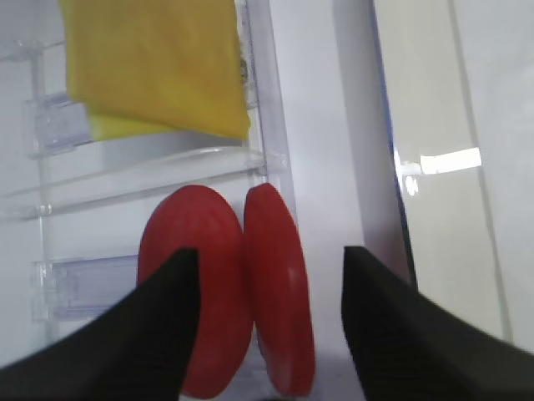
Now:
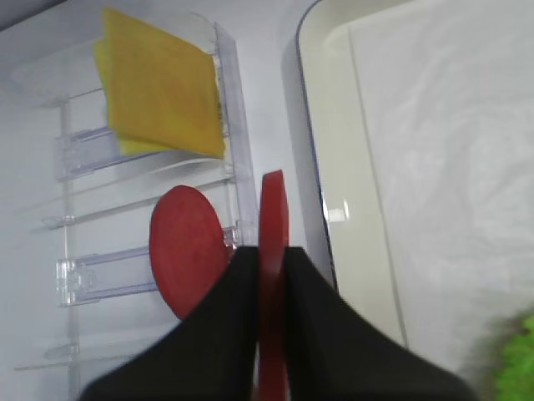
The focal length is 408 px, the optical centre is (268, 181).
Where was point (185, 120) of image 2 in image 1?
[195, 86]
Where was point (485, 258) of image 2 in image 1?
out of view
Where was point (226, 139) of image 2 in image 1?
[252, 113]
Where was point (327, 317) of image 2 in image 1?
on the gripper
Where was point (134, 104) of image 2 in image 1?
[114, 61]
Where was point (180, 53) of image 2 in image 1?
out of view
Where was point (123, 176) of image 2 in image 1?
[111, 157]
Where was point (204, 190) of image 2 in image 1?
[222, 183]
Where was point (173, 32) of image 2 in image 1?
out of view
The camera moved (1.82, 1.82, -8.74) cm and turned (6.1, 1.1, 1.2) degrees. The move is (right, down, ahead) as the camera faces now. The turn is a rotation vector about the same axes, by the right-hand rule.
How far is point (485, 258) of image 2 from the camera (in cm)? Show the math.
In image 1: out of view, so can't triangulate
Depth ≈ 23.4 cm
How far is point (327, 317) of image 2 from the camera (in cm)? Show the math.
In image 1: it moves with the camera, so can't triangulate
Depth ≈ 7.9 cm
